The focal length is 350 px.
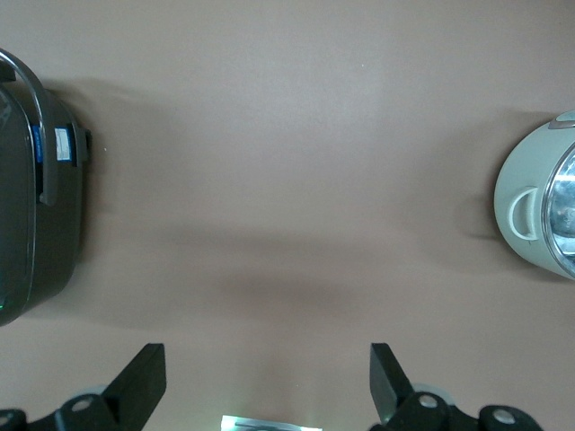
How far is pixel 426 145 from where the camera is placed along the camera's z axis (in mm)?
566

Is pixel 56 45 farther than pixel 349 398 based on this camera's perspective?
No

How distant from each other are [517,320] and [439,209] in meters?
0.251

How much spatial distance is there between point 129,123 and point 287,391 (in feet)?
1.806

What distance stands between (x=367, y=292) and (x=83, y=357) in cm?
53.9

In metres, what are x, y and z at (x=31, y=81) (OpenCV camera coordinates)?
(-0.322, -0.172, 0.431)

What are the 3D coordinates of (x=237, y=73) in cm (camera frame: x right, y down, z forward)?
(-8.4, -23.2, 55.1)

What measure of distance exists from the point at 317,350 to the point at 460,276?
0.285m

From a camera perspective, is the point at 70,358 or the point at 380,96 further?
the point at 70,358

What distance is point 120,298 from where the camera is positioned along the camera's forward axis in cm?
62.3

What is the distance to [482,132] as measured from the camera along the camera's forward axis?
22.04 inches

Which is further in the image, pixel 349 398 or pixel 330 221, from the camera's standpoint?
pixel 349 398

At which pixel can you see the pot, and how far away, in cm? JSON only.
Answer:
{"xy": [539, 211], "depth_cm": 45.4}

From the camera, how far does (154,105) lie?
56.2 cm

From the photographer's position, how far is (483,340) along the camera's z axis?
623mm

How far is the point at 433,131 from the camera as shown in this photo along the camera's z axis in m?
0.561

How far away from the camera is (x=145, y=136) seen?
0.571m

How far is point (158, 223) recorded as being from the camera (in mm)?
597

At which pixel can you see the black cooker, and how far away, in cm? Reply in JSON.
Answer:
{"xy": [36, 198], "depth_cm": 44.7}
